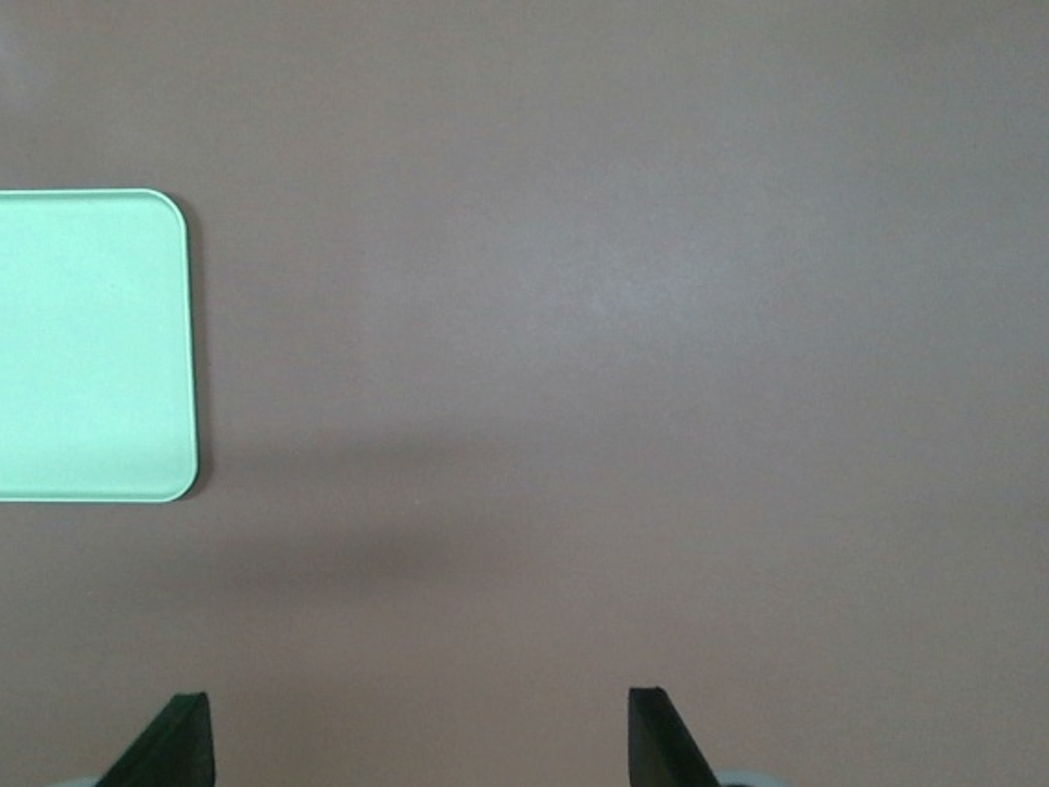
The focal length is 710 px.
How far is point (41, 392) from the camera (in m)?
0.616
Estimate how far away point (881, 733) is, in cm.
62.5
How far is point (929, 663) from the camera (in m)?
0.615
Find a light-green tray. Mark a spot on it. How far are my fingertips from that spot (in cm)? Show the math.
Where the fingertips would meet: pixel (420, 700), depth ~ 16.4 cm
Light-green tray: pixel (37, 383), depth ~ 61.6 cm
Ahead = object depth - fingertip depth = 61.6 - 16.4 = 45.2 cm
Right of the fingertips ~ -36.6 cm
Down from the fingertips ~ -11.1 cm
Straight-line distance = sqrt(ahead**2 + right**2 + down**2) = sqrt(45.2**2 + (-36.6)**2 + (-11.1)**2) = 59.2 cm
